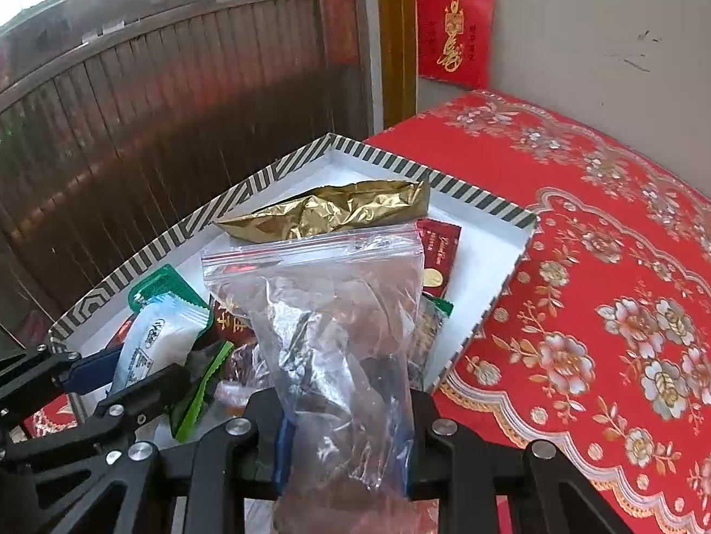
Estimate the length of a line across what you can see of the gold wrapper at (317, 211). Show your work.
Real span ≈ 16.6 cm
Opposite edges: (220, 226), (429, 194)
Apparent span = √((429 - 220)² + (226 - 194)²) = 211 px
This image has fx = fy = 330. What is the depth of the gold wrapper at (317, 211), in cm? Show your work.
Depth = focal length × real span / apparent span = 330 × 16.6 / 211 = 26.0 cm
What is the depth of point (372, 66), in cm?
58.8
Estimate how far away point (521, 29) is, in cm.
41.4
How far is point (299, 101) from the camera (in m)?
0.535
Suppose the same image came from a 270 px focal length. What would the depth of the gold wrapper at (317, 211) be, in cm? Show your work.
Depth = focal length × real span / apparent span = 270 × 16.6 / 211 = 21.2 cm
